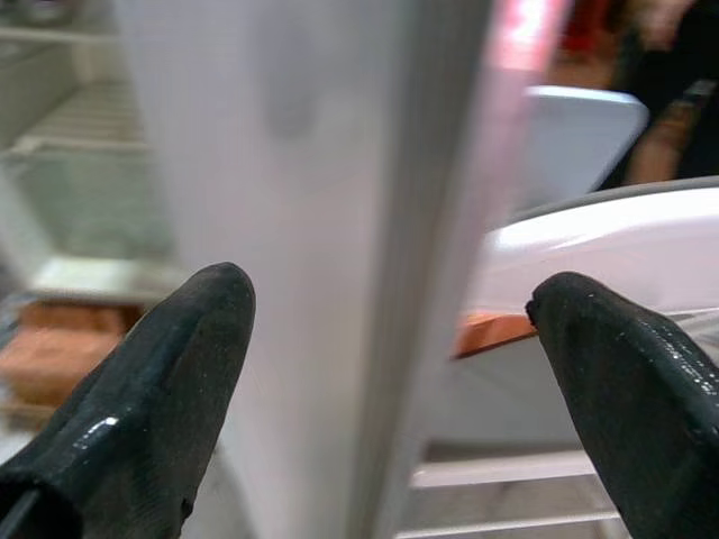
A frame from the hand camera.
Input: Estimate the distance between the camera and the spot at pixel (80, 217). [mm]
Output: 819 millimetres
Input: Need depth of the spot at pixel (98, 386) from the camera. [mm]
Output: 60 millimetres
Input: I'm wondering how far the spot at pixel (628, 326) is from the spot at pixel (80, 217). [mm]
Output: 928 millimetres
